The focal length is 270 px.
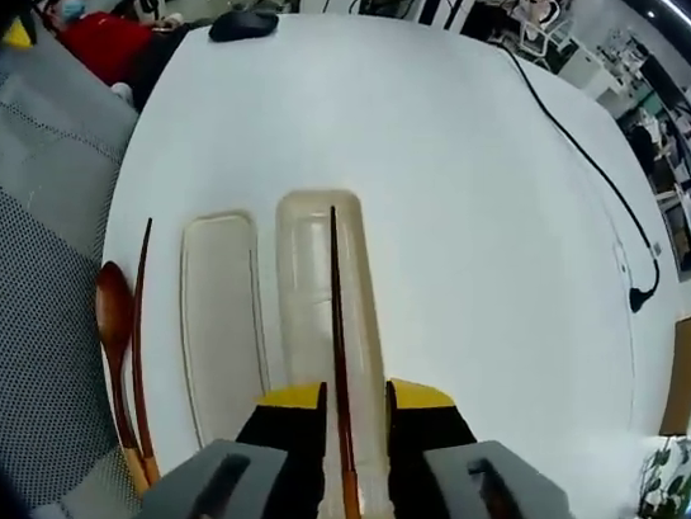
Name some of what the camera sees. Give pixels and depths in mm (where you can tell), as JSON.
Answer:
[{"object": "case lid", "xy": [219, 308], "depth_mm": 154}, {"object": "dark wooden chopstick", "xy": [336, 334], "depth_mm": 152}, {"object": "grey mesh chair", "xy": [19, 283]}, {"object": "white table", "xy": [463, 194], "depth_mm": 207}, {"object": "black mouse", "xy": [244, 23]}, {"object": "wooden spoon", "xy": [112, 315]}]

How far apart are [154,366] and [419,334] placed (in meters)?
0.180

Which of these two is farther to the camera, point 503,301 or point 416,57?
point 416,57

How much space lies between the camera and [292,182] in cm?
18.9

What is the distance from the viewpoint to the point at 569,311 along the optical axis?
0.621 feet

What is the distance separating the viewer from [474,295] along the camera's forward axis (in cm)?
18.0

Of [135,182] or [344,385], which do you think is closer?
[344,385]

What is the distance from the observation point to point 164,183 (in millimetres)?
175

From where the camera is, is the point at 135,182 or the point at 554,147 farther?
the point at 554,147

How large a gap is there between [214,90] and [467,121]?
0.887ft

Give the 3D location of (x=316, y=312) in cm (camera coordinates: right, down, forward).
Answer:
(-1.7, 3.1, 15.5)

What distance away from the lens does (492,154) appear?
23.2 centimetres

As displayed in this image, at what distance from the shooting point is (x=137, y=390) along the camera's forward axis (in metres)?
0.125

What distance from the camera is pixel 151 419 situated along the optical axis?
121 mm

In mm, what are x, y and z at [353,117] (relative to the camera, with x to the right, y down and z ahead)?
(7, -128, 218)

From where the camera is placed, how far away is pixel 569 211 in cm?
23.1

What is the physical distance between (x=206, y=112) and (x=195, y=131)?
0.027 metres

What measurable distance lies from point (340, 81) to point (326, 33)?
0.450 ft
